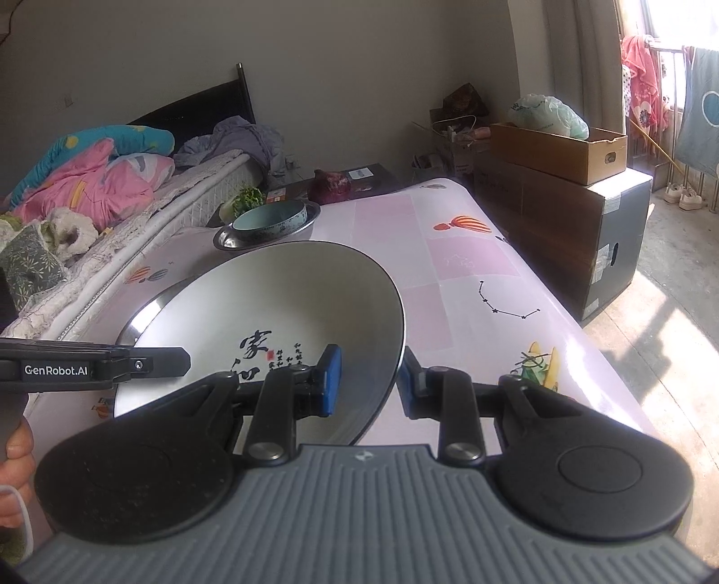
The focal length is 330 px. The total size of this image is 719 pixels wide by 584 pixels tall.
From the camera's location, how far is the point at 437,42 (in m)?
1.57

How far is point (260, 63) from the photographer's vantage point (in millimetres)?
1621

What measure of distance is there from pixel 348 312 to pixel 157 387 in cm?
12.3

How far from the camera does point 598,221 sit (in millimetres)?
703

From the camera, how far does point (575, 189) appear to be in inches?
29.35

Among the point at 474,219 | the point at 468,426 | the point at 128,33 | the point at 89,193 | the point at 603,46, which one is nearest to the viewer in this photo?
the point at 468,426

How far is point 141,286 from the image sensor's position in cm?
49.2

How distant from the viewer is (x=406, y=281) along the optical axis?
0.37m

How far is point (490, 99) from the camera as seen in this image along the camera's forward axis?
1.50 m

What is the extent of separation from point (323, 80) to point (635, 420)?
2.01 m

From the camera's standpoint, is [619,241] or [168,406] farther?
[619,241]

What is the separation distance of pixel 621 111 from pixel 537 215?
648 mm

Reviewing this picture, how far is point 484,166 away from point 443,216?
28.36 inches

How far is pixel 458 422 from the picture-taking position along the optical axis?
66 millimetres

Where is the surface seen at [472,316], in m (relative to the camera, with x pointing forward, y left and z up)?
(0.299, -0.100, -0.040)

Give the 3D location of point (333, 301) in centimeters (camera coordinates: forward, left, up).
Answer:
(18.8, 1.8, -1.6)

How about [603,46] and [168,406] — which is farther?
[603,46]

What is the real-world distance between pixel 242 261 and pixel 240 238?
259 millimetres

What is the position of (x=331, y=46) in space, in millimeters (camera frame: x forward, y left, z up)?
(1599, 192, 1292)

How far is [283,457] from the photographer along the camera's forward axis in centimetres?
5.4

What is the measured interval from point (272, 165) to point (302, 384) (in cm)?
168.5

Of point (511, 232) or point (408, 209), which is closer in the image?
point (408, 209)

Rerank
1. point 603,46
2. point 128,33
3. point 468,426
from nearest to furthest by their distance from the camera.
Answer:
1. point 468,426
2. point 603,46
3. point 128,33
